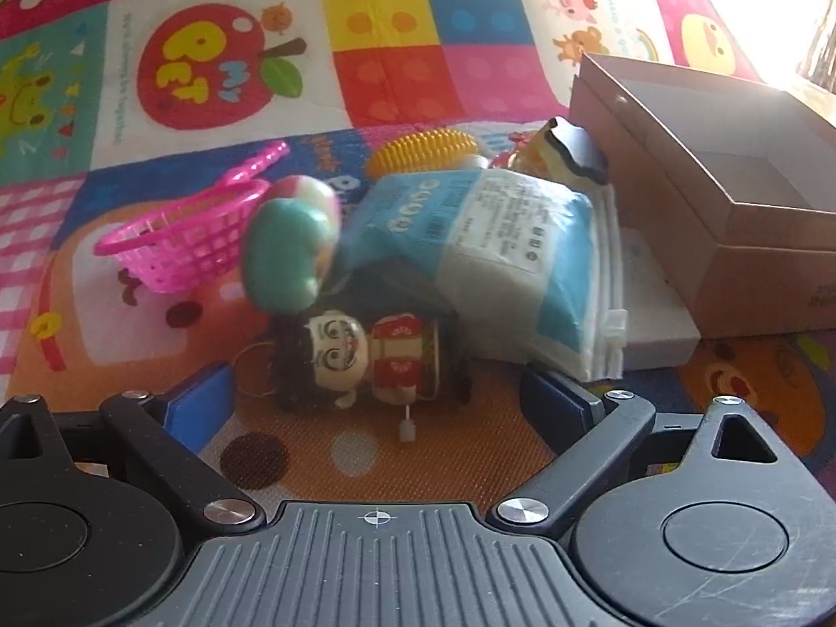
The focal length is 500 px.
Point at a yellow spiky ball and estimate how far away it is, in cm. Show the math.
Pixel: (427, 150)
Endpoints: (370, 157), (479, 146)
Apparent size = sqrt((479 - 370)^2 + (157 - 146)^2) = 110 px
Physical size ≈ 6.0 cm
Depth = focal length * physical size / apparent size = 500 * 6.0 / 110 = 27.3 cm
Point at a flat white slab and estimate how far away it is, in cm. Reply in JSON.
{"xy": [654, 320], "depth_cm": 16.9}
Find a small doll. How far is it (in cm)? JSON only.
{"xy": [368, 360], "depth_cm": 13.8}
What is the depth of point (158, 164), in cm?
32.6
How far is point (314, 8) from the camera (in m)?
0.40
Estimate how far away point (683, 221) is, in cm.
17.5
